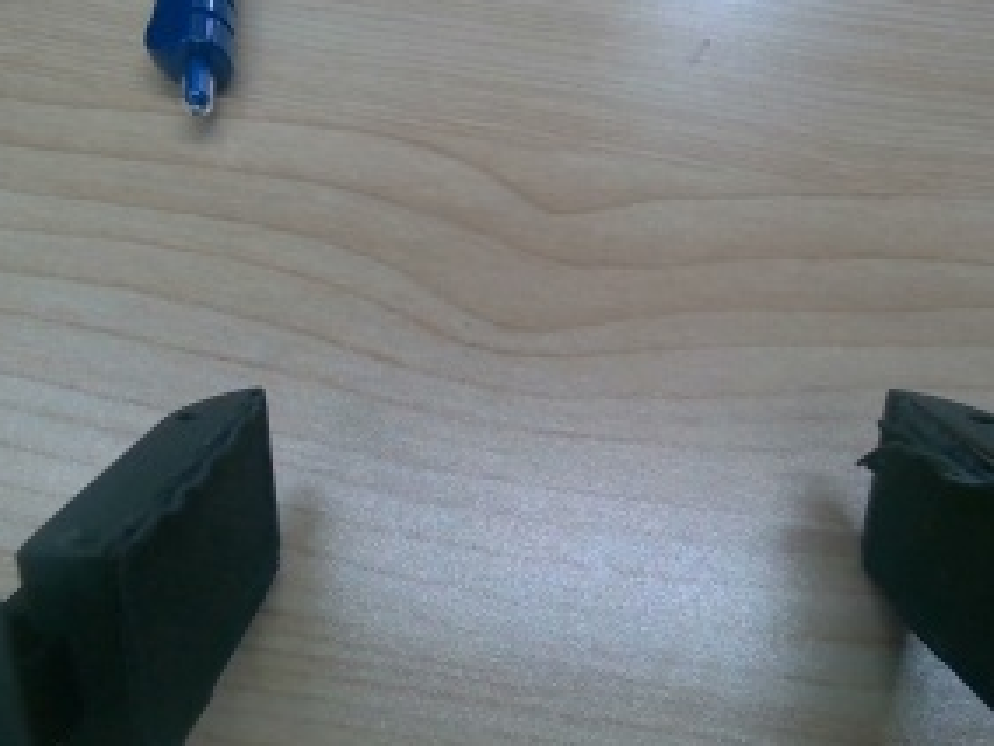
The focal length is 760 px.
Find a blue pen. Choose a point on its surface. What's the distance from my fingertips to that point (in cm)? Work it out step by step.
Where the fingertips would meet: at (566, 432), depth ≈ 11.2 cm
Blue pen: at (190, 29), depth ≈ 14.1 cm
Forward = object depth - fingertip depth = 14.1 - 11.2 = 2.9 cm
Right of the fingertips ≈ -6.8 cm
Down from the fingertips ≈ -7.3 cm
Distance = √(forward² + right² + down²) = √(2.9² + (-6.8)² + (-7.3)²) = 10.4 cm
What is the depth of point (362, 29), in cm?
15.5
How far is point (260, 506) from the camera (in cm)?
8.3
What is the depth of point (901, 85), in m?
0.146
